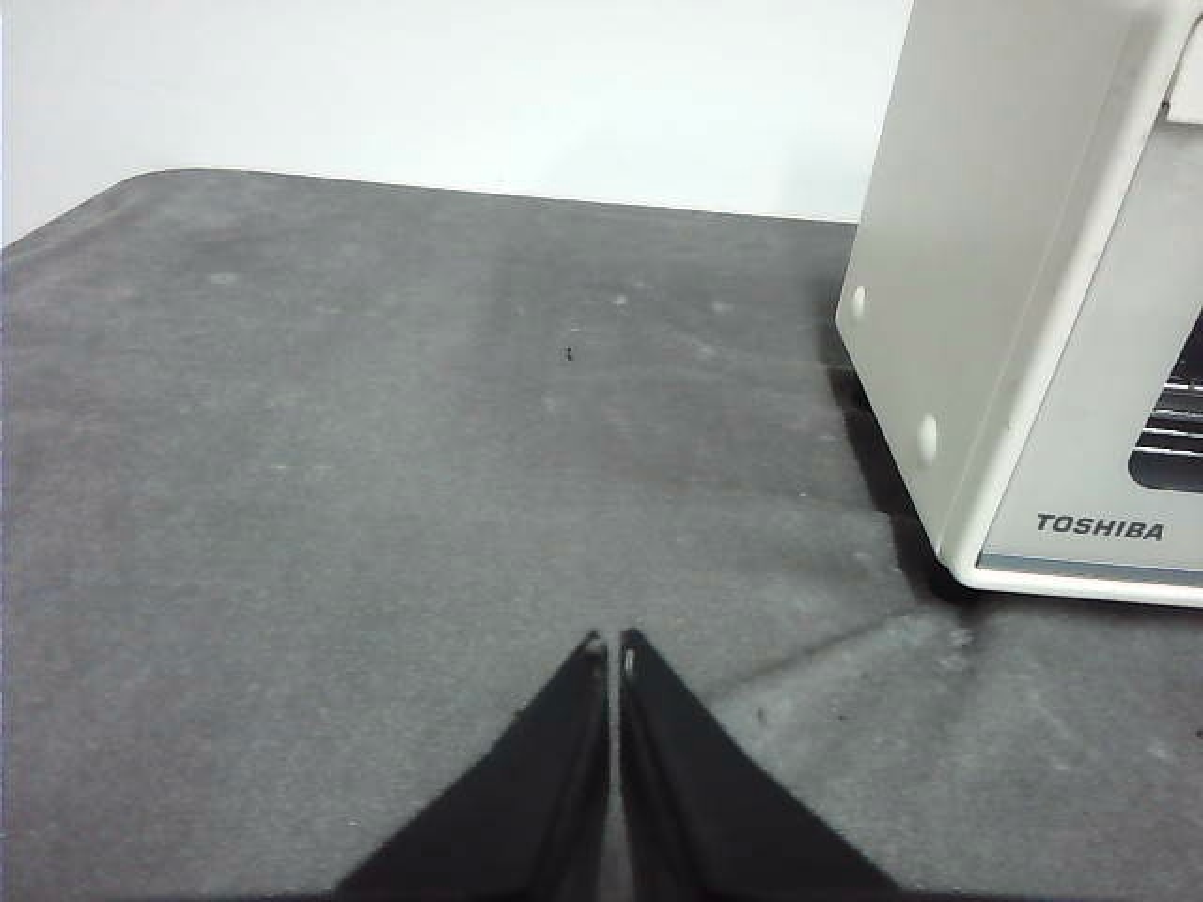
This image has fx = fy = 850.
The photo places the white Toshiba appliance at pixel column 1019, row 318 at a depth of 25.0 cm.
